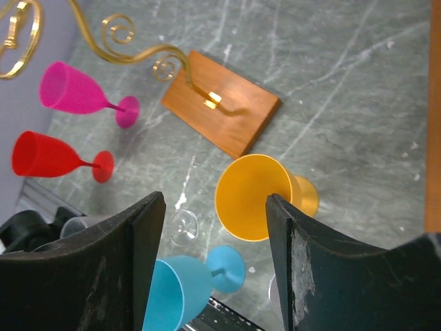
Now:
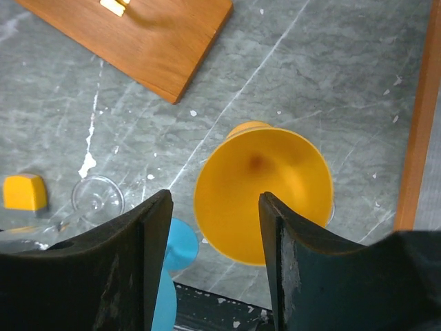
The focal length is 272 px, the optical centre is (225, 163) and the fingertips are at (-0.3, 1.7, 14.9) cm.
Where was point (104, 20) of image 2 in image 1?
[204, 112]
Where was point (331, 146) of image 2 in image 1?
[357, 198]
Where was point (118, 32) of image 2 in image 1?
[211, 118]
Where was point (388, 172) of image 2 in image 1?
[416, 226]
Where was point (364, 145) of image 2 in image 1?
[388, 199]
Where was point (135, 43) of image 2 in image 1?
[219, 124]
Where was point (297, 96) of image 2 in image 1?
[326, 158]
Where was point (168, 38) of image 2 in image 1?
[238, 121]
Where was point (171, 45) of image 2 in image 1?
[239, 124]
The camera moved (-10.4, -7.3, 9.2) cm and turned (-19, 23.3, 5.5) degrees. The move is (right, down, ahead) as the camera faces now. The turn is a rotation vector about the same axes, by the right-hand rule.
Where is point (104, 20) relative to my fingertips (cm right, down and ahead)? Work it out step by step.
Match in image 1: (204, 112)
Lens distortion: small
With the camera's turn undone = (204, 112) rotated by (19, -23.3, -5.5) degrees = (57, 1)
Parallax in x = 57 - 104 = -47 px
Pixels from centre = 57 - 225 = -168 px
Depth = (focal length * move right - pixels from centre * move ahead) / parallax = (272 * (-10.4) - (-168) * 9.2) / (-47) = (-2828.8 - (-1545.6)) / (-47) = -1283.2 / (-47) = 27.3 cm
Right of the camera ~ -12.3 cm
Down from the camera ~ -14.6 cm
From the fingertips = (right, down, depth) - fingertips = (-12.3, -14.6, 27.3) - (-0.3, 1.7, 14.9) = (-12.0, -16.3, 12.4) cm
Would closing now pinch that exact spot? no
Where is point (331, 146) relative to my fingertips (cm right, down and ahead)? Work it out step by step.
Match in image 1: (357, 198)
Lens distortion: small
With the camera's turn undone = (357, 198) rotated by (19, -23.3, -5.5) degrees = (236, 100)
Parallax in x = 236 - 331 = -95 px
Pixels from centre = 236 - 225 = 11 px
Depth = (focal length * move right - pixels from centre * move ahead) / parallax = (272 * (-10.4) - 11 * 9.2) / (-95) = (-2828.8 - 101.2) / (-95) = -2930 / (-95) = 30.8 cm
Right of the camera = (x - centre x) * depth / focal length = (331 - 225) * 30.8 / 272 = 12.0 cm
Down from the camera = (y - centre y) * depth / focal length = (146 - 163) * 30.8 / 272 = -1.9 cm
From the fingertips = (right, down, depth) - fingertips = (12.0, -1.9, 30.8) - (-0.3, 1.7, 14.9) = (12.3, -3.6, 15.9) cm
Would closing now pinch that exact spot? no
